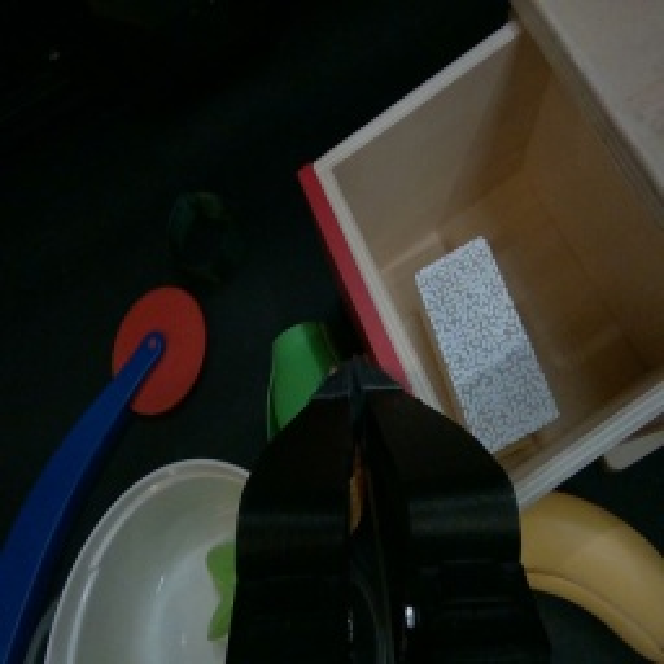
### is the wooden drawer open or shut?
it's open, so you can see inside it.

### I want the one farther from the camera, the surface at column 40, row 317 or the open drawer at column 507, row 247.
surface at column 40, row 317

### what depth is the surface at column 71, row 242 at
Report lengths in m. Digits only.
0.310

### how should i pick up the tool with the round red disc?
grip it by its long blue handle and keep the disc clear of the gripper.

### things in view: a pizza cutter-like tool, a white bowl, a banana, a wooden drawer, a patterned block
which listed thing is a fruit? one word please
banana

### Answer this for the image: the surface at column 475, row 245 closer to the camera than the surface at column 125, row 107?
Yep

